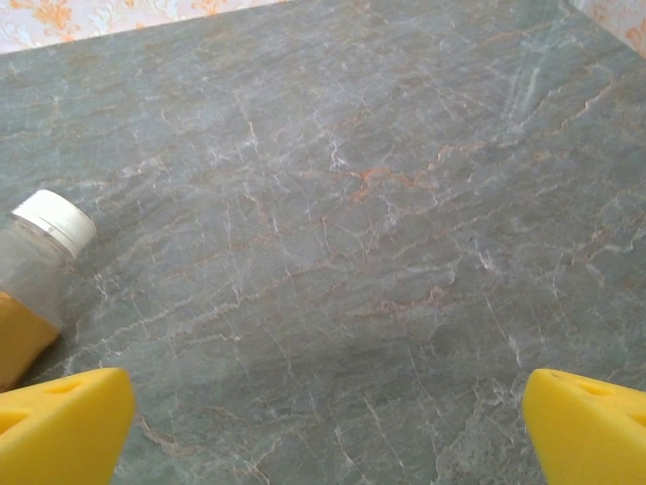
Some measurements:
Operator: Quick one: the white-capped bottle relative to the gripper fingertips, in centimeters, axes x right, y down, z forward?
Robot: (-11.9, -3.8, 7.3)
